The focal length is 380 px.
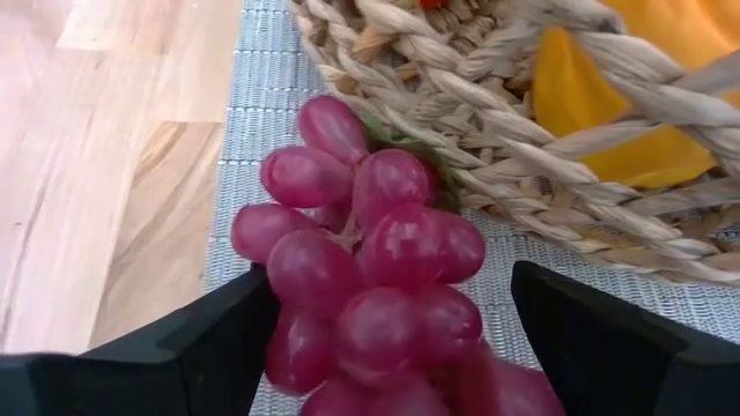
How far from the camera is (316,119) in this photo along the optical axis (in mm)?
111

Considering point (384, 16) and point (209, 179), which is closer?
point (384, 16)

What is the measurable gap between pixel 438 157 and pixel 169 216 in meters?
0.098

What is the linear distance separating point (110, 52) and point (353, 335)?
170 millimetres

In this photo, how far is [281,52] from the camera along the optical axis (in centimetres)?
17.0

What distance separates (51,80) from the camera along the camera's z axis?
0.155 m

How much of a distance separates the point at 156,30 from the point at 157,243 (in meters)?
0.105

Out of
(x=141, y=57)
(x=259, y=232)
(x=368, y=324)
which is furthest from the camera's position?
(x=141, y=57)

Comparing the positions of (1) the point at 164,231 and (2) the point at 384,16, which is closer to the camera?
(2) the point at 384,16

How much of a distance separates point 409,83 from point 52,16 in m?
0.174

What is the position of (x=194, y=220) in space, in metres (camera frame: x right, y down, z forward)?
(-0.063, 0.004, 0.136)

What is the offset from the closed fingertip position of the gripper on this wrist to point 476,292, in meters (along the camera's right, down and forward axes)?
(0.028, 0.011, 0.023)

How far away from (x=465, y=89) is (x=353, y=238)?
1.84 inches

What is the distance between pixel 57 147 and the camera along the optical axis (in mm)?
143

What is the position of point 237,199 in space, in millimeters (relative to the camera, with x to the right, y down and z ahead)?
(-49, -4, 140)

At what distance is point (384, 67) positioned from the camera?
10.7cm

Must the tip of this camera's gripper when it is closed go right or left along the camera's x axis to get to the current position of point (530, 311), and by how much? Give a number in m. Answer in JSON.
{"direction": "right", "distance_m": 0.032}

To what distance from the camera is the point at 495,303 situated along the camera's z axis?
0.429 ft

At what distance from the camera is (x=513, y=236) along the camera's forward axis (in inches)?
5.61

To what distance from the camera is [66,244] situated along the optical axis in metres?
0.128

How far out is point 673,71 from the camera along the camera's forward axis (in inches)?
2.91

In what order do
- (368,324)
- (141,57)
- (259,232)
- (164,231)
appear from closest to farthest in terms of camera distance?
(368,324) < (259,232) < (164,231) < (141,57)

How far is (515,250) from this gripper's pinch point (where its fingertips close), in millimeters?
54

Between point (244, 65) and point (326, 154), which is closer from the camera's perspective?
point (326, 154)

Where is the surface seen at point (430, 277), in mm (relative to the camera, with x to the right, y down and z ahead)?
(15, 16, 86)

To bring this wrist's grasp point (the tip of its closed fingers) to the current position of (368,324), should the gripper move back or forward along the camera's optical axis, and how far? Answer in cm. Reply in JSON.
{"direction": "back", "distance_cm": 3.2}

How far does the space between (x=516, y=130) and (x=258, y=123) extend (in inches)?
4.08
